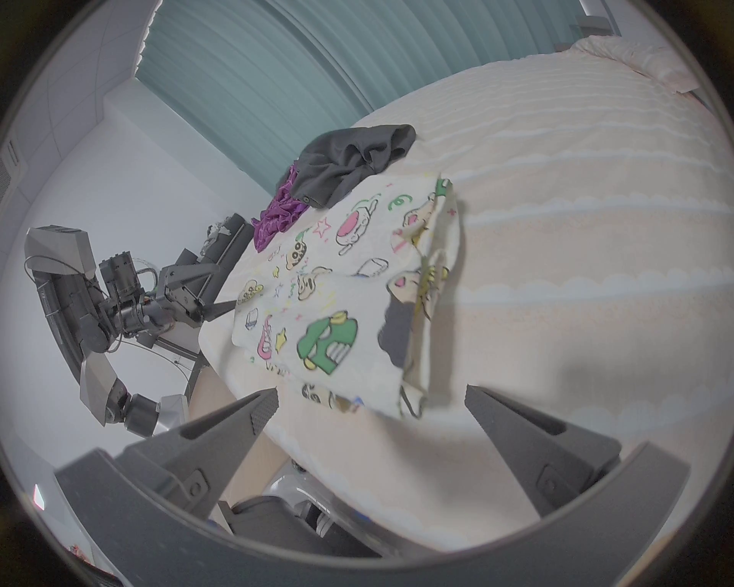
The camera is separated from the spot at pixel <286, 188> by 0.487 m.
The distance separating the spot at pixel <447, 161> and the spot at pixel <254, 152> is roughly 2.302 m.
The camera is separated from the spot at pixel <487, 448> by 0.077 m.
The offset in depth of the spot at pixel <220, 192> relative to the spot at pixel <254, 238> is 1.157 m.
